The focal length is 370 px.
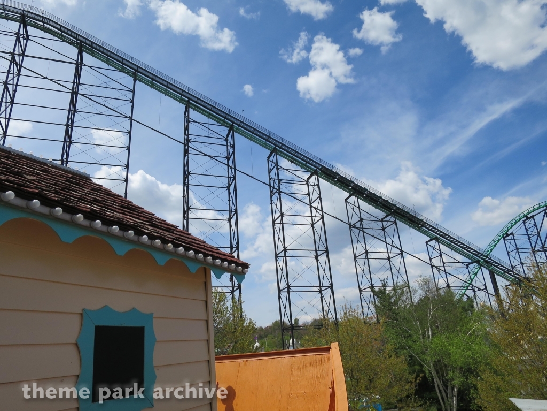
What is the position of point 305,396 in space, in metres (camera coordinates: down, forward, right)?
(2.28, 4.42, 0.38)

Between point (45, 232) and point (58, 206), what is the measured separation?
1.16 feet

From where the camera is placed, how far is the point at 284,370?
4699 mm

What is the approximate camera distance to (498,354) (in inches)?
529

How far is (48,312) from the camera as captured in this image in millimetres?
2473

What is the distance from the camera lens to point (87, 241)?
285 centimetres

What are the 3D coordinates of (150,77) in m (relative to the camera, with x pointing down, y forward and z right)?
(-6.07, 17.58, -5.82)

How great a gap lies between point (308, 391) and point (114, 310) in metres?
2.65

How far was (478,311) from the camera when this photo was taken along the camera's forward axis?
20.7m

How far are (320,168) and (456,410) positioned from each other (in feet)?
47.0

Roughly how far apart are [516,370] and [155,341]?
12702 mm

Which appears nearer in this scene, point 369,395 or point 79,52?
point 369,395

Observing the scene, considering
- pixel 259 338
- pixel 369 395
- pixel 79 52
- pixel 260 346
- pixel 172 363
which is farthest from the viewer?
pixel 259 338

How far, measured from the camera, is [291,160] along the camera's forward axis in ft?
68.6

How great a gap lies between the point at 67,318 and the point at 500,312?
577 inches

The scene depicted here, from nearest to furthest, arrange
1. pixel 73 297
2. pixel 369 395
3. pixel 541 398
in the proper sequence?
pixel 73 297, pixel 541 398, pixel 369 395

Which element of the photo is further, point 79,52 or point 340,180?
point 340,180

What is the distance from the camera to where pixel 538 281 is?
1160cm

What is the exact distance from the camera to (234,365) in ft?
17.0

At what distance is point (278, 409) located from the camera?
453 centimetres

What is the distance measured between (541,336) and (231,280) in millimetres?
10011

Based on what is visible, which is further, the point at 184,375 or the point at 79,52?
the point at 79,52

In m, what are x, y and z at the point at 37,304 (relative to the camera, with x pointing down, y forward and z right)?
(0.65, 2.41, -1.54)
